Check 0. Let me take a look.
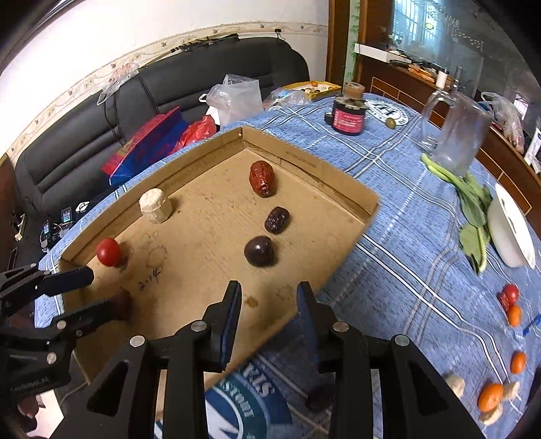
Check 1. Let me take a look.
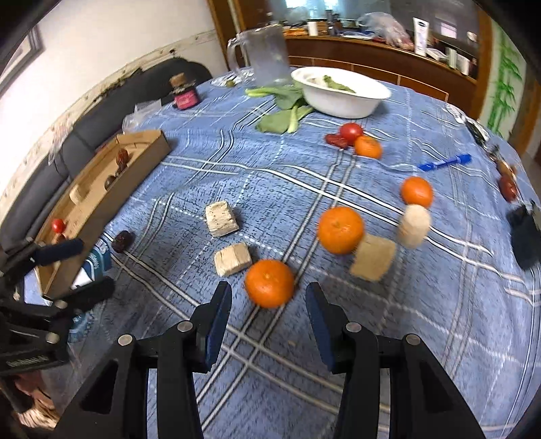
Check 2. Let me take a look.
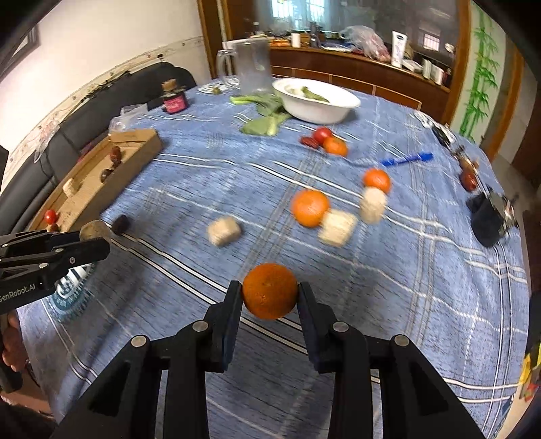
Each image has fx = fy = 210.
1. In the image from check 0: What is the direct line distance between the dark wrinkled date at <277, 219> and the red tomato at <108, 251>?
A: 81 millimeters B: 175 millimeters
B
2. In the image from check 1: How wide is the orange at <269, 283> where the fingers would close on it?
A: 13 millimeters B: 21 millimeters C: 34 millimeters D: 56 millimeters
C
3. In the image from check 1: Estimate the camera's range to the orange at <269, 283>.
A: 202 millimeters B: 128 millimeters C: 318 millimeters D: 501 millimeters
B
